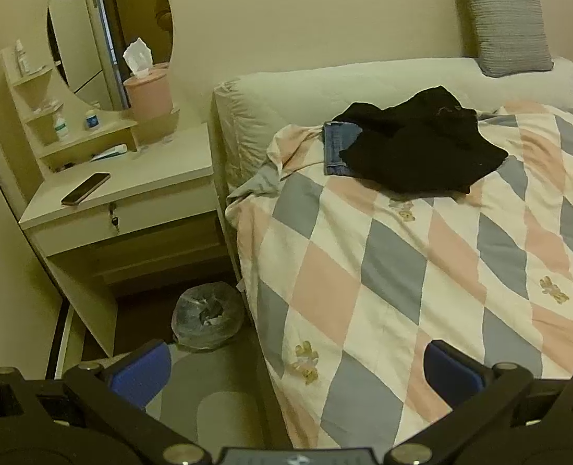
How distant is pixel [295, 126] from pixel [38, 131]?
a) 0.828 m
b) 3.377 m
c) 6.820 m
d) 1.672 m
a
How distant is pixel [476, 427] from pixel [25, 193]?
a) 0.219 m
b) 0.784 m
c) 0.415 m
d) 1.483 m
d
How distant is pixel [18, 313] from pixel [46, 178]?
a) 0.268 m
b) 0.466 m
b
Is the distance from the camera to pixel [476, 427] greater than the distance to pixel [84, 138]?
a) Yes
b) No
b
Pixel [25, 193] — depth?
a) 0.552 m
b) 1.164 m
c) 0.801 m
b
Give me the range from the camera to pixel [38, 131].
a) 1.610 m
b) 1.040 m
b
What's the depth to pixel [295, 126]?
a) 1.683 m
b) 0.973 m
b
